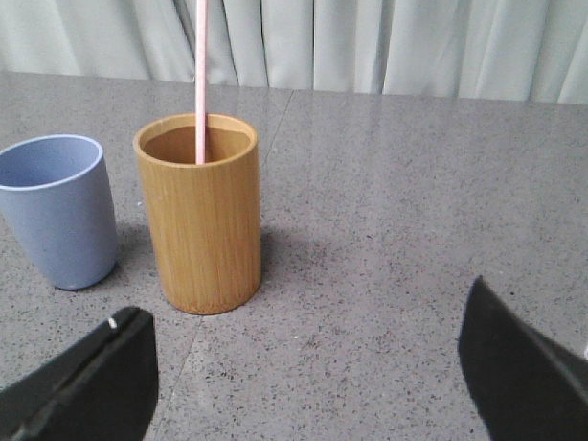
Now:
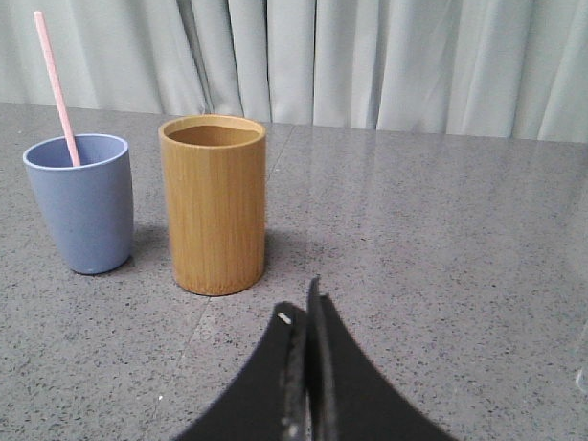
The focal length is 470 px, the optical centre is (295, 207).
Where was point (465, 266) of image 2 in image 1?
[481, 268]
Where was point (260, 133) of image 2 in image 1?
[250, 139]
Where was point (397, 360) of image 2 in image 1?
[408, 394]
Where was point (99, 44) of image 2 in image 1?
[75, 4]
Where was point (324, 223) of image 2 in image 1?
[326, 217]
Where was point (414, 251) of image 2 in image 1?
[424, 251]
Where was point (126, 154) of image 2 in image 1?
[101, 162]
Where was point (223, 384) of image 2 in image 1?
[217, 430]
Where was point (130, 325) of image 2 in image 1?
hidden
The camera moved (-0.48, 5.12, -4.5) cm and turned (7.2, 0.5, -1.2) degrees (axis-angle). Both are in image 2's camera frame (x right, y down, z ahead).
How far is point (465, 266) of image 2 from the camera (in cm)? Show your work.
In image 1: (481, 268)
Lens distortion: small
Corrected for the turn = (481, 268) rotated by (-7.2, -0.5, 1.2) degrees = (479, 333)
Disparity in y = 333 - 266 = 67 px
Pixels from centre = 333 - 207 = 126 px
Depth = (focal length · move down - pixels from centre · move ahead) / disparity = (470 · 5.12 - 126 · (-4.5)) / 67 = (2406.4 - (-567)) / 67 = 2973.4 / 67 = 44.4 cm
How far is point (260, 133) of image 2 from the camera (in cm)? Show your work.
In image 1: (250, 139)
Lens distortion: small
Corrected for the turn = (250, 139) rotated by (-7.2, -0.5, 1.2) degrees = (247, 198)
Disparity in y = 198 - 133 = 65 px
Pixels from centre = 198 - 207 = -9 px
Depth = (focal length · move down - pixels from centre · move ahead) / disparity = (470 · 5.12 - (-9) · (-4.5)) / 65 = (2406.4 - 40.5) / 65 = 2365.9 / 65 = 36.4 cm
